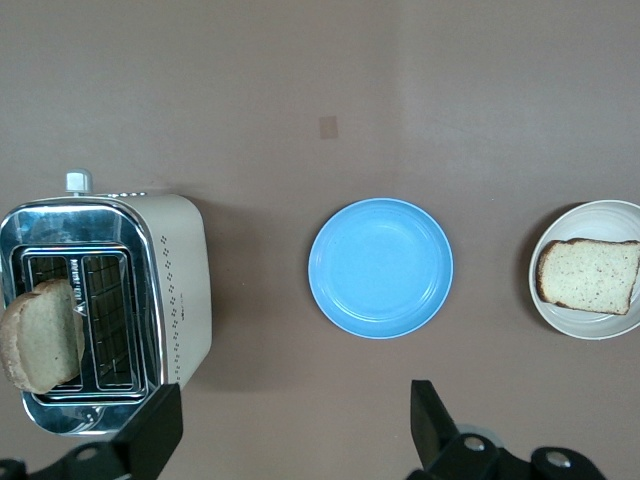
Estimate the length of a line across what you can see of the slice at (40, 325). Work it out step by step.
Real size ≈ 10.4 cm
Edge pixels: (40, 283), (40, 394)
Size in the image = 394 − 283 = 111 px
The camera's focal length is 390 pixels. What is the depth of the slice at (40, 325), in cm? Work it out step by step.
Distance from the camera = focal length × real size ÷ size in the image = 390 × 10.4 ÷ 111 = 36.5 cm
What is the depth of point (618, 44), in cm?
50.5
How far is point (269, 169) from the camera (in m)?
0.533
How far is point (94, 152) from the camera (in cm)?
53.0
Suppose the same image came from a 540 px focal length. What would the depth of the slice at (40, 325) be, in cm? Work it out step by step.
Distance from the camera = focal length × real size ÷ size in the image = 540 × 10.4 ÷ 111 = 50.6 cm
